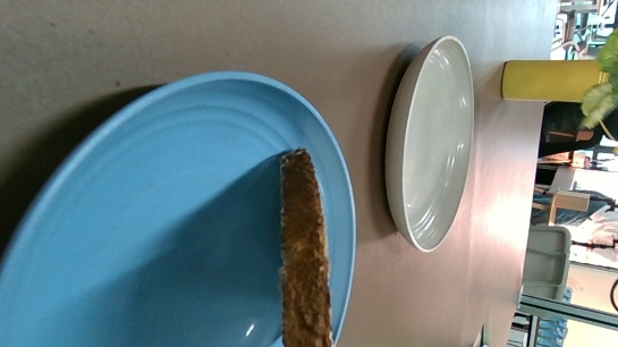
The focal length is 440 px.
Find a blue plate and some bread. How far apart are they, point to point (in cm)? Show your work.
Blue plate: pixel (134, 311), depth ≈ 17.3 cm
Bread: pixel (305, 255), depth ≈ 14.2 cm
Difference across the image ≈ 7.5 cm
Depth difference = 17.3 − 14.2 = 3.1 cm
Distance = √(difference across the image² + depth difference²) = √(7.5² + 3.1²) = 8.1 cm
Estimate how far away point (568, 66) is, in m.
0.650
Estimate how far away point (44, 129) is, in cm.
13.8
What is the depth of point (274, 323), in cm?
24.2
